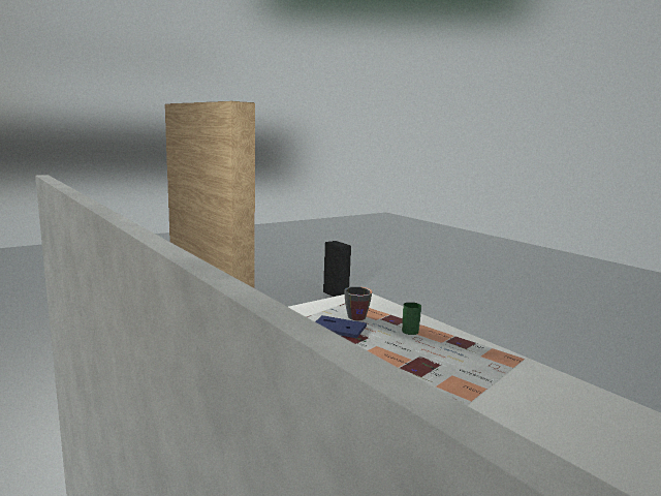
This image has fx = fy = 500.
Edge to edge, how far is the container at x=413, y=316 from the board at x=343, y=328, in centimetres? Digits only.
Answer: 8
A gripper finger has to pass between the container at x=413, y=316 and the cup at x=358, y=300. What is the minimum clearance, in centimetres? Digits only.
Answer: 8
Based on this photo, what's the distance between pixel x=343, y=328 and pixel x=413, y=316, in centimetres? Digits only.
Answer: 15
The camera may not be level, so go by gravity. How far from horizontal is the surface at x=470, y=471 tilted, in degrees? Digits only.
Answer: 90
